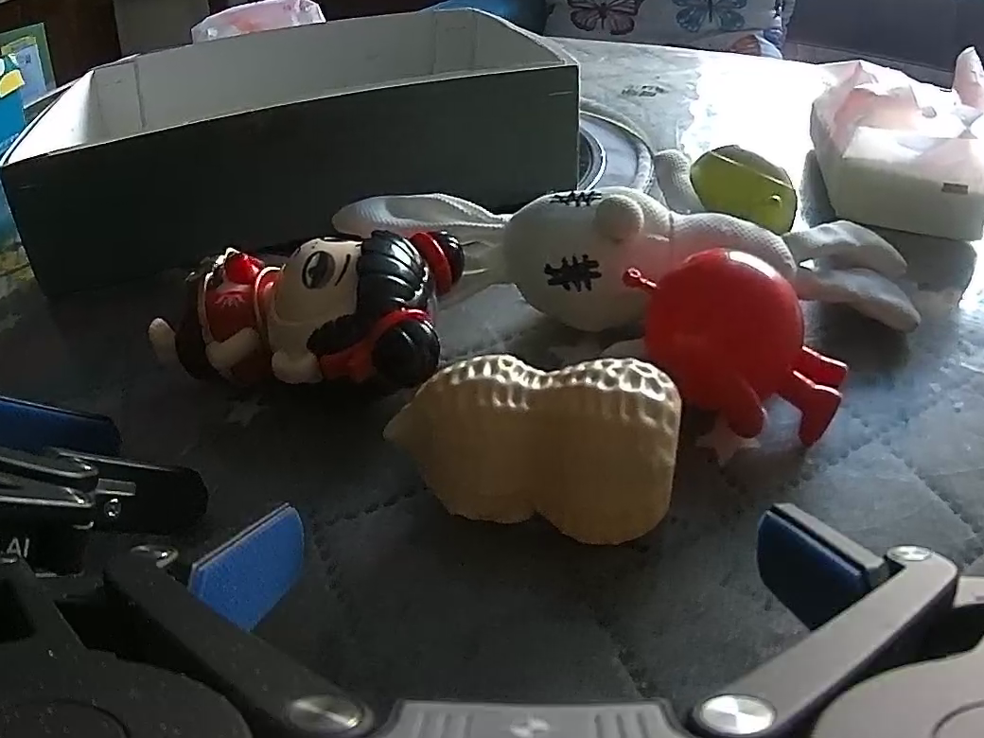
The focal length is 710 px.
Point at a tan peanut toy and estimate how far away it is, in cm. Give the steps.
Position in the image: (550, 442)
Edge pixels: (394, 444), (677, 454)
Span in the image = √((677 - 394)² + (454 - 444)²) = 283 px
Physical span ≈ 7.1 cm
Distance from the camera = focal length × physical span / span in the image = 710 × 7.1 / 283 = 17.8 cm
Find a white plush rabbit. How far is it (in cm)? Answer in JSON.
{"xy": [588, 253], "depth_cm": 22.8}
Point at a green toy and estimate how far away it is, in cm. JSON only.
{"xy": [748, 182], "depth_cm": 25.7}
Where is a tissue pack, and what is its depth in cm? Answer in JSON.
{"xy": [900, 158], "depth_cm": 29.3}
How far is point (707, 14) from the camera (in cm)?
152.4
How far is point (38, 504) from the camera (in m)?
0.105
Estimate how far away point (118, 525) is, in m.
0.146
